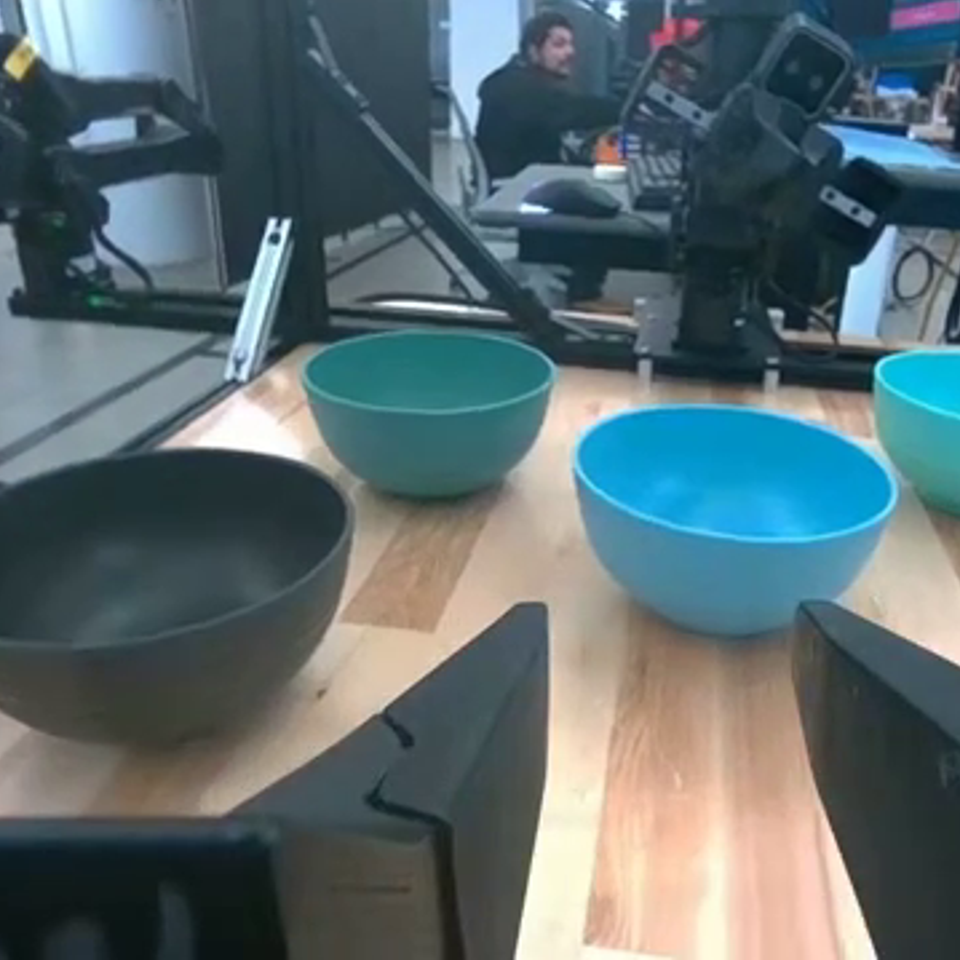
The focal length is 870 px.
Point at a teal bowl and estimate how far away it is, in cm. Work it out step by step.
Location: (405, 415)
Endpoints: (314, 414), (544, 414)
Apparent size = 544 - 314 = 230 px
Actual size ~ 12.6 cm
Depth = focal length * actual size / apparent size = 870 * 12.6 / 230 = 47.7 cm
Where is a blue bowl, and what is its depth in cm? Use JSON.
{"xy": [736, 504], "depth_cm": 47.9}
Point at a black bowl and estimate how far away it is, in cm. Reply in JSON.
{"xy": [124, 589], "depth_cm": 36.4}
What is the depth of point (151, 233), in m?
3.96
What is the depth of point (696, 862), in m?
0.29
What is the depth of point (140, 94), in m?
0.75
